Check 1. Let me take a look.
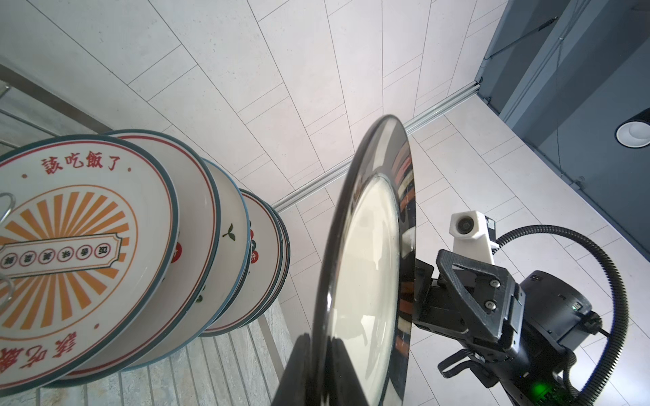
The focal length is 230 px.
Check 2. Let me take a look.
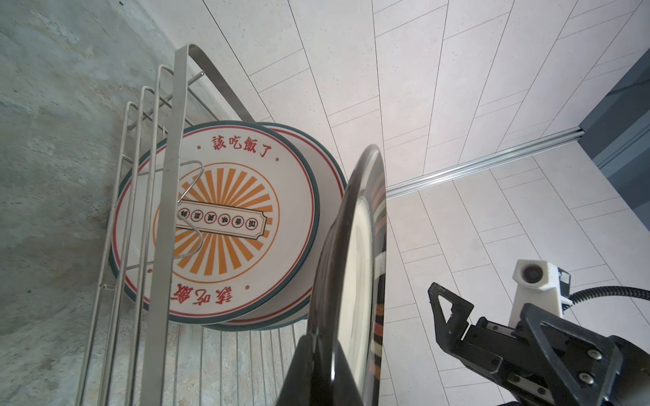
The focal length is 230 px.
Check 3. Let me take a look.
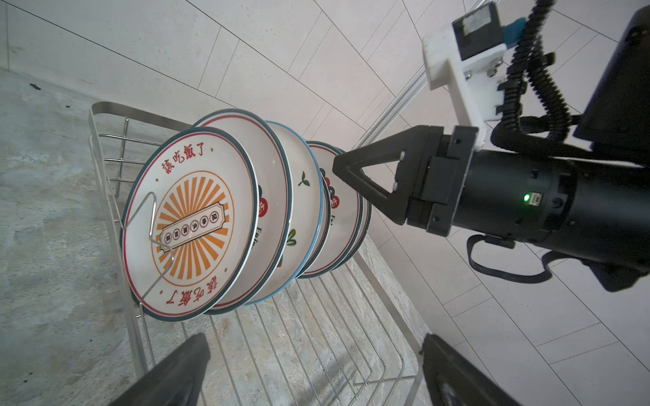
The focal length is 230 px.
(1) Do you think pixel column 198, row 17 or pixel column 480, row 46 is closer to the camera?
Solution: Pixel column 480, row 46
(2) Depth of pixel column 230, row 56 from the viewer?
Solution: 456 mm
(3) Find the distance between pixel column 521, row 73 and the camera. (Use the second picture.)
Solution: 539 mm
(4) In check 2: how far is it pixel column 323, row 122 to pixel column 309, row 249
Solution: 470 mm
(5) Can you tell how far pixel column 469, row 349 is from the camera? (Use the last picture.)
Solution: 629 mm
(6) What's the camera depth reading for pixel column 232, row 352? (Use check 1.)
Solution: 428 mm
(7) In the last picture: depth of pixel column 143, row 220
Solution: 255 mm
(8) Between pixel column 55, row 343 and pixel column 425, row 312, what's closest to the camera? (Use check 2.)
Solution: Pixel column 55, row 343
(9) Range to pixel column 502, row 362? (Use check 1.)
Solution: 248 mm
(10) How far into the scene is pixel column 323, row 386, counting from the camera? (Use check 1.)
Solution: 74 mm
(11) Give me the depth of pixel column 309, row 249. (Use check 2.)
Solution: 188 mm
